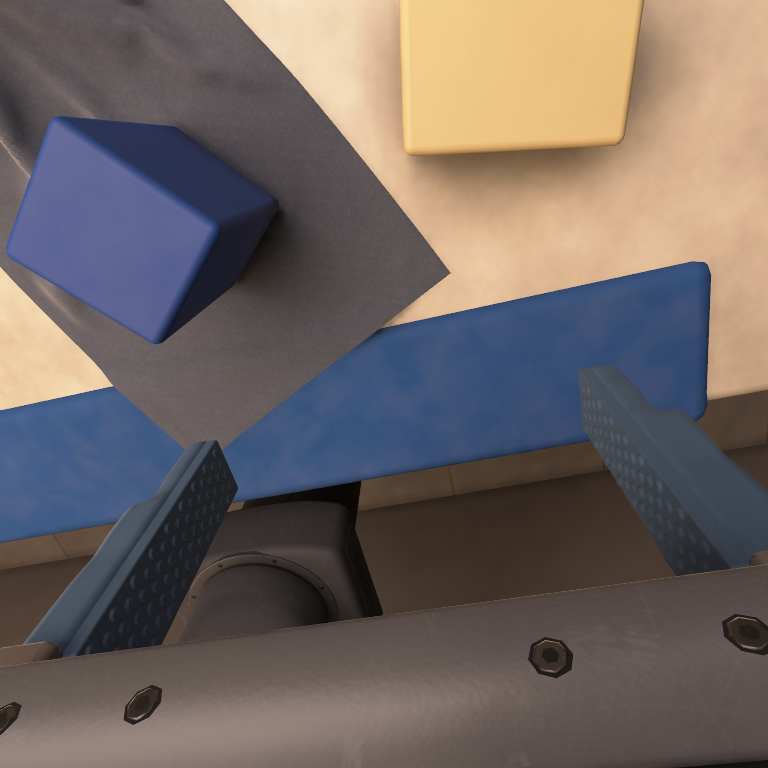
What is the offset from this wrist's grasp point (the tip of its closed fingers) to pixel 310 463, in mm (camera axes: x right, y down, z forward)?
(-79, 67, 358)

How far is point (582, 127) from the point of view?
0.31 m

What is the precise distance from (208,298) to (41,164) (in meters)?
0.12

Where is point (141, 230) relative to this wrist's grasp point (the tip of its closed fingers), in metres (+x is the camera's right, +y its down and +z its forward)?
(-0.139, -0.101, 0.123)

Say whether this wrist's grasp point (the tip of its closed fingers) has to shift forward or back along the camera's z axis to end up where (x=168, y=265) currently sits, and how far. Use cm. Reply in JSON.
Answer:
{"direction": "forward", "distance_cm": 13.1}

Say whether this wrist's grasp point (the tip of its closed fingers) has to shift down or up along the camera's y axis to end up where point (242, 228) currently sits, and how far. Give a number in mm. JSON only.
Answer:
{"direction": "up", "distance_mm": 117}

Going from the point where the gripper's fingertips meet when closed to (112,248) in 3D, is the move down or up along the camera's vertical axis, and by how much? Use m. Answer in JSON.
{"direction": "up", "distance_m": 0.092}

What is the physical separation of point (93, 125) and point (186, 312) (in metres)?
0.11

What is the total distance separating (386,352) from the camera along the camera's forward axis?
456mm

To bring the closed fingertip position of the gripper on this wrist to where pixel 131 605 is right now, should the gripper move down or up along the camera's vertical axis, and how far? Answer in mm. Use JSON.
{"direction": "down", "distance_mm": 32}

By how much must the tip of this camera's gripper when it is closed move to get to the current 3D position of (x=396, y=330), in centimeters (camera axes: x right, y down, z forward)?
(0.8, -6.4, 29.7)

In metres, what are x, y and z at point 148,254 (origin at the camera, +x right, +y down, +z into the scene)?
(-0.134, -0.074, 0.282)

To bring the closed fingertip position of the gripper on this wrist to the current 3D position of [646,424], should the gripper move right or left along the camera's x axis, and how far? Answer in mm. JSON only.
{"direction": "right", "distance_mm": 54}

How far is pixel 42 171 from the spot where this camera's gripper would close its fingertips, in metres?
0.25

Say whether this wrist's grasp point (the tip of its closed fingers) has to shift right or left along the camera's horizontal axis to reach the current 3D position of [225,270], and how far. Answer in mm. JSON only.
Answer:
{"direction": "left", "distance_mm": 118}

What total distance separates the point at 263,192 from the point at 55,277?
16.6cm

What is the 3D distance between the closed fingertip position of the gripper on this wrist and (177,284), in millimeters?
197

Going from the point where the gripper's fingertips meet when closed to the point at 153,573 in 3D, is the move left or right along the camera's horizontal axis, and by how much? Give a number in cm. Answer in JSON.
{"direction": "left", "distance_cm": 5.7}

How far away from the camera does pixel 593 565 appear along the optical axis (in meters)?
1.19

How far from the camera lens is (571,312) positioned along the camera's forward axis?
43.2cm
